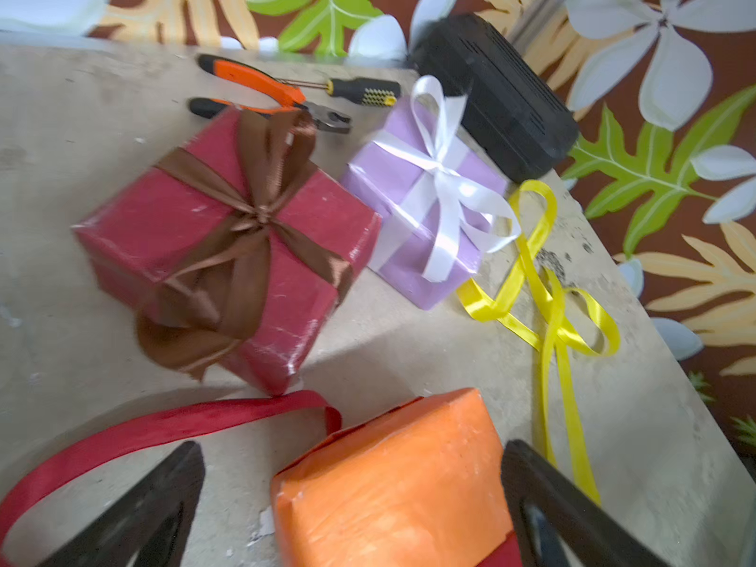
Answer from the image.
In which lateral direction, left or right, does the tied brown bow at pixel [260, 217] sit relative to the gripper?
left

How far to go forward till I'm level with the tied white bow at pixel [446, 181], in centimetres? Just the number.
20.9

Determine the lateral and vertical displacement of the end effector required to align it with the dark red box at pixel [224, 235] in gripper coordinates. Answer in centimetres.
7.4 left, 2.9 up

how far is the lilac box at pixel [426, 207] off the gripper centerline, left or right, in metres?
0.055 right

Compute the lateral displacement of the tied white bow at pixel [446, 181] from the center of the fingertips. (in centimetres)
7.4 right

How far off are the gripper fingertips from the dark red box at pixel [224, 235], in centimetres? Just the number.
13.4

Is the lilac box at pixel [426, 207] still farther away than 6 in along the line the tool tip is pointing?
Yes.

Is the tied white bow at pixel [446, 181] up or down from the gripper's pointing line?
up

